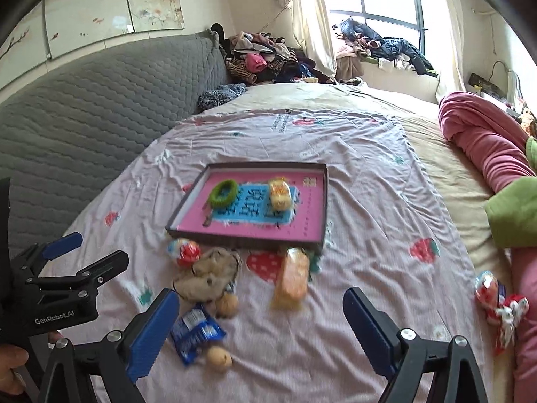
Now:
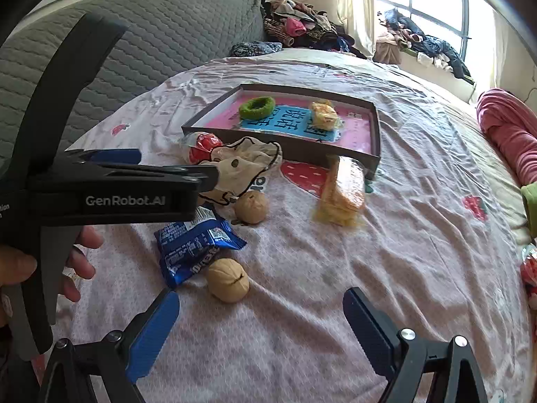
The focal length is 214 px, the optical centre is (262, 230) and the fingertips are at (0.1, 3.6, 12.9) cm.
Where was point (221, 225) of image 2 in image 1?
[209, 323]
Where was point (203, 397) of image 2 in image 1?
out of view
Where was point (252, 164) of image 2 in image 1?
[221, 280]
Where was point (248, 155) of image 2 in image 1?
[218, 270]
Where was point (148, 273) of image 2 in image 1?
[169, 355]
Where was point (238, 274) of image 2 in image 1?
[223, 355]
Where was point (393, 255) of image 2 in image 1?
[326, 329]
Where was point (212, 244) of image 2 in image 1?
[205, 338]
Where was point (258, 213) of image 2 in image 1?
[232, 311]
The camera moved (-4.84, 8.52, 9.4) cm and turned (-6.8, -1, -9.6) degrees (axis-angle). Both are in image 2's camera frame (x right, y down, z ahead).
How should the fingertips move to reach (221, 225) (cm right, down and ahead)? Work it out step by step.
Same point in image 1: (209, 323)
Lens distortion: too large to triangulate
Estimated depth ≈ 18.9 cm
Right of the camera = (x − centre x) × depth ÷ focal length = (221 − 262) × 18.9 ÷ 214 = -3.6 cm
Down from the camera = (y − centre y) × depth ÷ focal length = (225 − 230) × 18.9 ÷ 214 = -0.4 cm
Offset = (right, down, depth) − fingertips = (-3.6, -0.4, 18.9) − (0.1, 3.6, 12.9) = (-3.7, -4.0, 6.0) cm
Between the fingers? no
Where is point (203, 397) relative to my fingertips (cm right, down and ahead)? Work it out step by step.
Same point in image 1: out of view, so can't triangulate
Estimated depth ≈ 11.0 cm
Right of the camera ≈ -4.1 cm
Down from the camera ≈ 11.5 cm
Offset = (right, down, depth) − fingertips = (-4.1, 11.5, 11.0) − (0.1, 3.6, 12.9) = (-4.2, 7.9, -1.9) cm
Between the fingers? no
